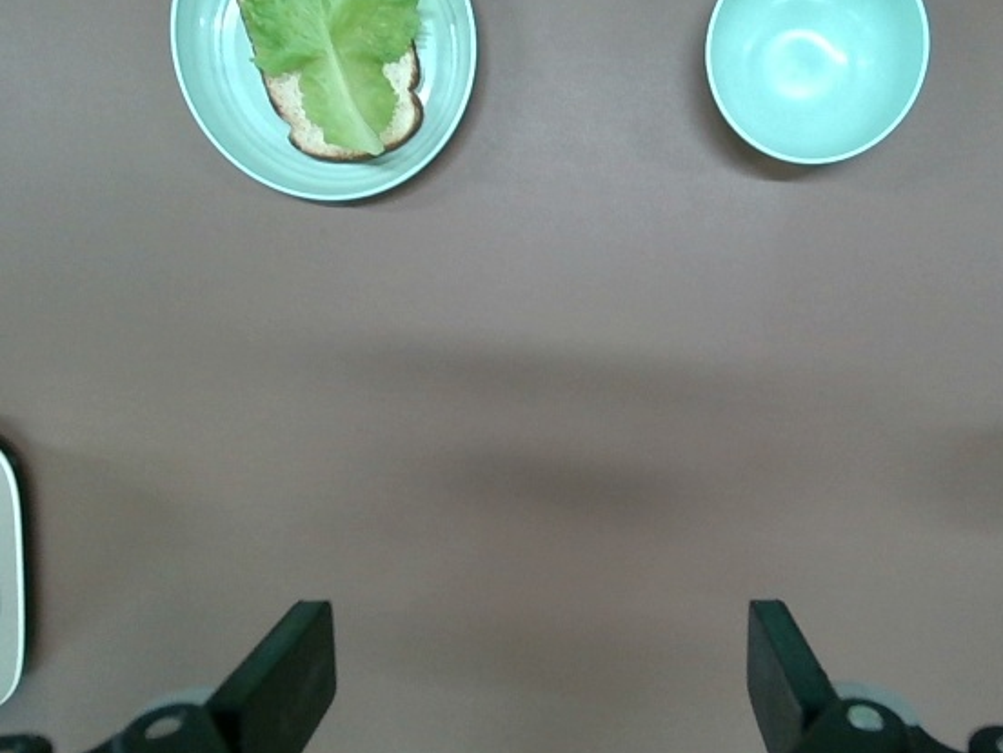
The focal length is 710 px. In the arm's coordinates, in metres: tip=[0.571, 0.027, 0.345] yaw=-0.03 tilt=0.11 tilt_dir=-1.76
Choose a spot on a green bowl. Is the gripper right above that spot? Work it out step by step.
Green bowl: pixel (818, 37)
Going straight down, the gripper lands at: (580, 341)
Error right in the image ≈ 0.162 m
Error up in the image ≈ 0.203 m
Image right, in the arm's axes = (cos(yaw), sin(yaw)) = (cos(-0.03), sin(-0.03)) = (1.000, -0.030)
Image up, in the arm's axes = (-sin(yaw), cos(yaw)) = (0.030, 1.000)
Move = error right · image right + error up · image up = 0.162 · (1.000, -0.030) + 0.203 · (0.030, 1.000) = (0.168, 0.198) m
Goal = tip + move = (0.571, 0.027) + (0.168, 0.198) = (0.739, 0.225) m
Length of the move = √(0.168² + 0.198²) = 0.260 m
Lined up (within 0.02 m)? 0.260 ≥ 0.02, so no
